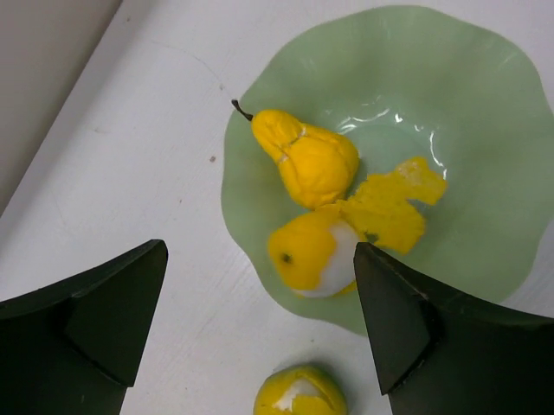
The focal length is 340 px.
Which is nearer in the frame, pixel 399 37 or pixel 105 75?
pixel 399 37

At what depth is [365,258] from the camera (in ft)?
0.43

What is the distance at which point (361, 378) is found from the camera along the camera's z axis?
285mm

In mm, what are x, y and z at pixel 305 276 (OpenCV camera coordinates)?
(21, 38, 200)

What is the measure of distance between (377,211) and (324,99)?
116 mm

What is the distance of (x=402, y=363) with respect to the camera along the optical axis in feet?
0.31

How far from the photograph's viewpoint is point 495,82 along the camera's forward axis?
21.7 centimetres

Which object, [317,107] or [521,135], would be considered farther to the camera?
[317,107]

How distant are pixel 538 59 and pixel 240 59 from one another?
0.25m

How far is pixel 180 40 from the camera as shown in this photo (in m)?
0.36

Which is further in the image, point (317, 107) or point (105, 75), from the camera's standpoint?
point (105, 75)

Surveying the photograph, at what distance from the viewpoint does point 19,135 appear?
417mm

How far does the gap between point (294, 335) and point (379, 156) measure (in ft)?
0.57

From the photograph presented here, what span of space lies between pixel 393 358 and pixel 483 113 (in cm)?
20.3

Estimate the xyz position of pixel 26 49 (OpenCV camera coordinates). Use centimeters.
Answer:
(-26.4, -17.6, 36.3)

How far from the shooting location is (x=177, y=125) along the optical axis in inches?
14.12

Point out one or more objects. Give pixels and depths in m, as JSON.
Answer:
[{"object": "partly peeled yellow-and-white fruit", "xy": [313, 252], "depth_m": 0.198}, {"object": "bowl", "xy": [450, 104], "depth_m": 0.248}, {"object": "yellow pear", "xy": [309, 157], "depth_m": 0.241}]

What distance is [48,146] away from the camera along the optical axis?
42.5 centimetres
